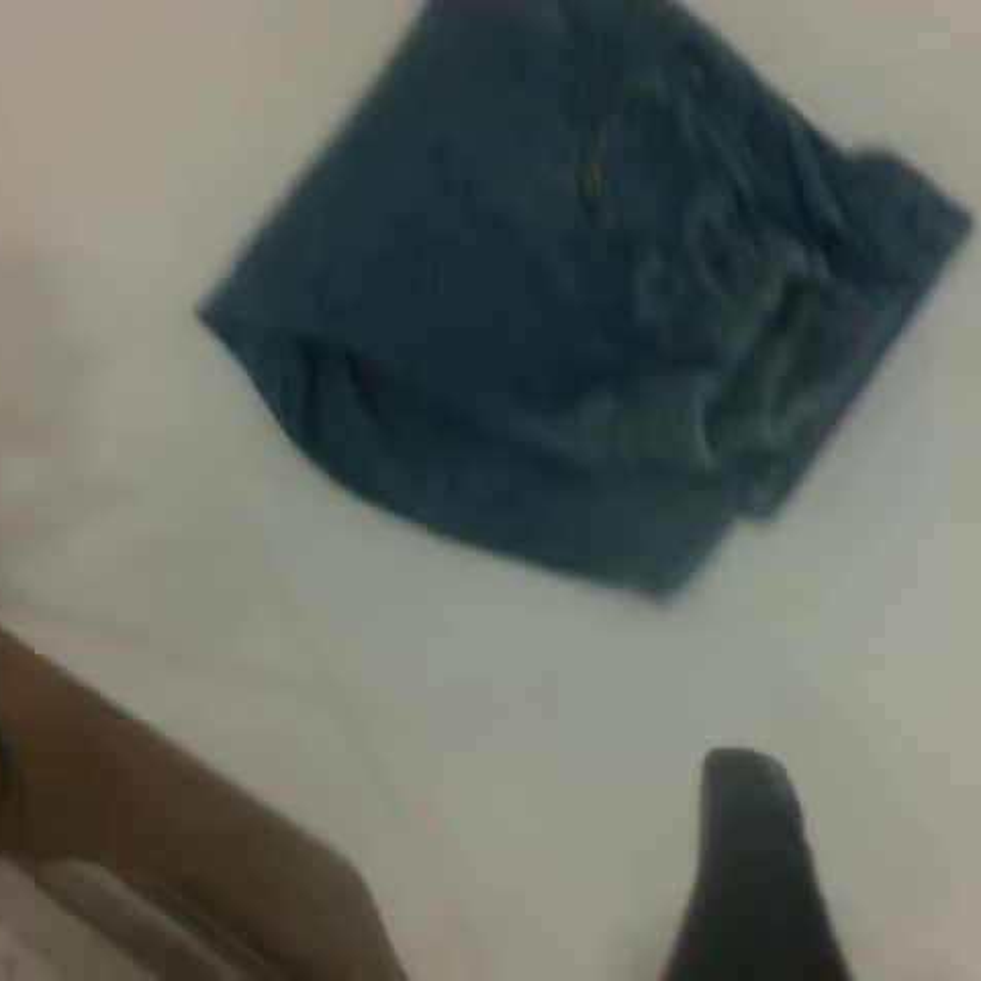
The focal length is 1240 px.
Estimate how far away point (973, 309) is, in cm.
58.9
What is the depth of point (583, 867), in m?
0.52
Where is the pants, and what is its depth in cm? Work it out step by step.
Location: (577, 287)
Opposite edges: (343, 128), (814, 455)
Size in pixels = √((814 - 343)² + (455 - 128)²) = 573 px
True size ≈ 27.7 cm
Distance = focal length · true size / size in pixels = 1240 · 27.7 / 573 = 59.9 cm
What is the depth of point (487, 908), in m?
0.52
